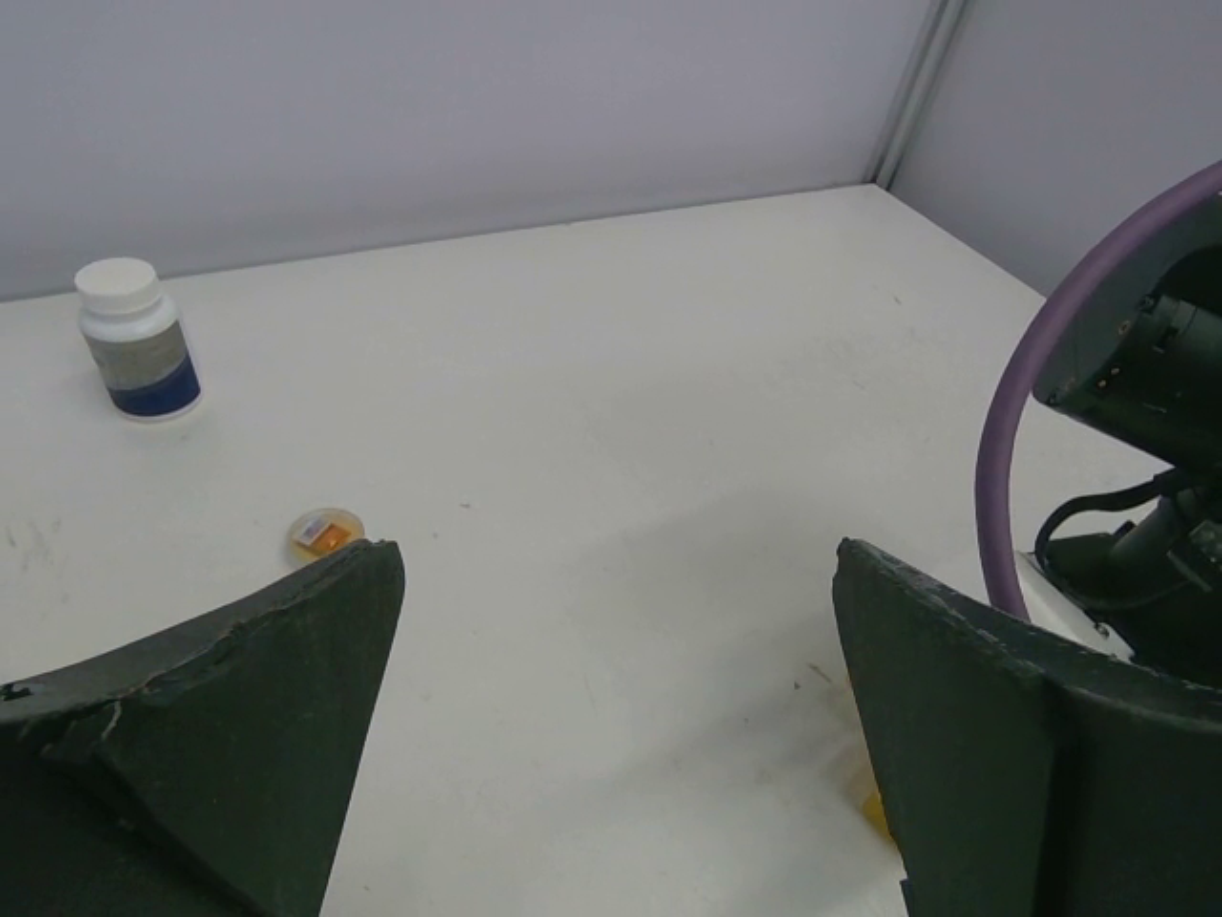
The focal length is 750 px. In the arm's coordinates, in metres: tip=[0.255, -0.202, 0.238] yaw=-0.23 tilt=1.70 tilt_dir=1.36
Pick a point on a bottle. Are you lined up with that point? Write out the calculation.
Bottle: at (128, 319)
Spot straight below the gripper: (529, 907)
Error right in the picture ≈ -0.250 m
Error up in the picture ≈ 0.251 m
Picture right, in the arm's axes = (cos(yaw), sin(yaw)) = (cos(-0.23), sin(-0.23)) = (0.974, -0.228)
Picture up, in the arm's axes = (-sin(yaw), cos(yaw)) = (0.228, 0.974)
Move = error right × picture right + error up × picture up = -0.250 × (0.974, -0.228) + 0.251 × (0.228, 0.974) = (-0.186, 0.301) m
New position = tip + move = (0.255, -0.202) + (-0.186, 0.301) = (0.069, 0.099) m
Distance to move = √((-0.186)² + 0.301²) = 0.354 m
Lined up (within 0.02 m)? 0.354 ≥ 0.02, so no
